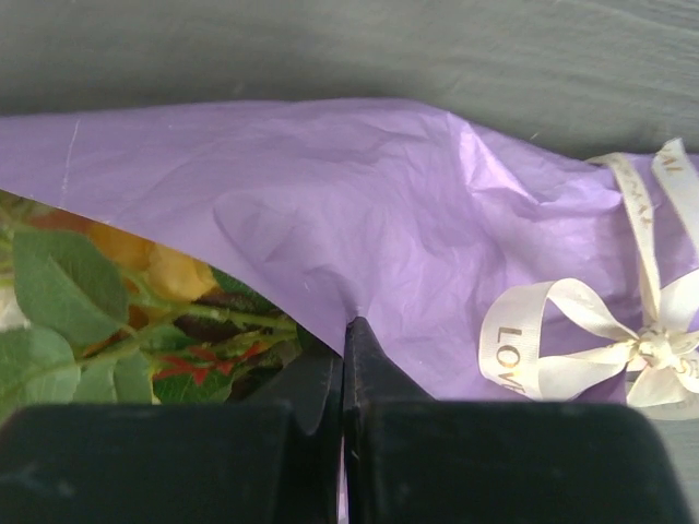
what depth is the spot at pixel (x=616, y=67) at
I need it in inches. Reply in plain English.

By my estimate, the spot at pixel (x=616, y=67) is 9.9 inches from the camera.

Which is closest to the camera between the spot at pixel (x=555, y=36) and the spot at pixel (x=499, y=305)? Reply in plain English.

Comparing the spot at pixel (x=555, y=36) with the spot at pixel (x=499, y=305), the nearer to the camera is the spot at pixel (x=499, y=305).

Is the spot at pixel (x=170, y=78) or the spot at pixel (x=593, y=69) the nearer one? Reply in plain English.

Weighing the spot at pixel (x=170, y=78) against the spot at pixel (x=593, y=69) for camera distance, the nearer is the spot at pixel (x=170, y=78).

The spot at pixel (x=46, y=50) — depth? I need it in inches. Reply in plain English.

Along the camera's viewing axis, the spot at pixel (x=46, y=50) is 7.4 inches out.

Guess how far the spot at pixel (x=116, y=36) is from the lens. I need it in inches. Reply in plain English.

The depth of the spot at pixel (x=116, y=36) is 7.6 inches.

